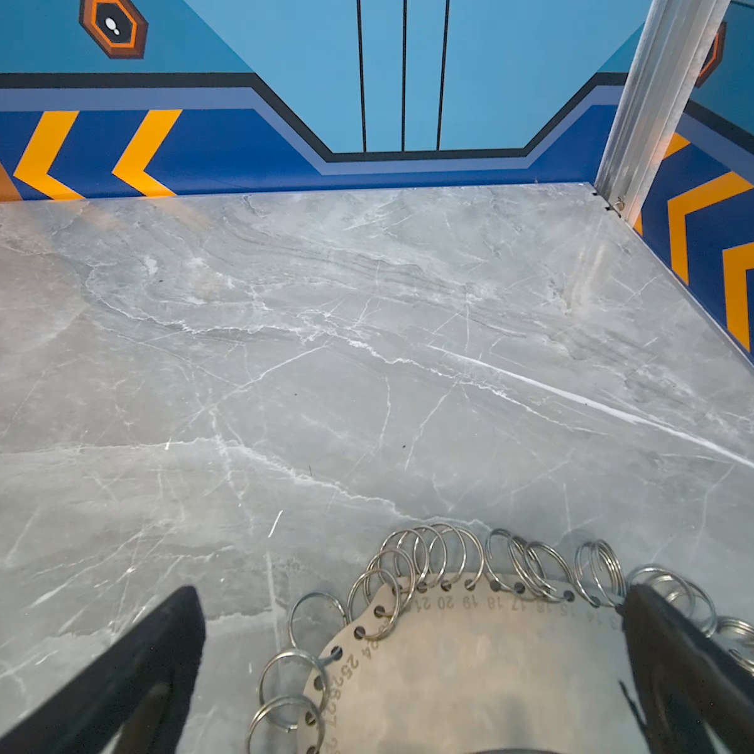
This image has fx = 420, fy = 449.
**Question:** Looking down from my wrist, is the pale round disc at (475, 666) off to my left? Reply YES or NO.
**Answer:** NO

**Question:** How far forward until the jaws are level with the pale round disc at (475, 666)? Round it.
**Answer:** Roughly 3 cm.

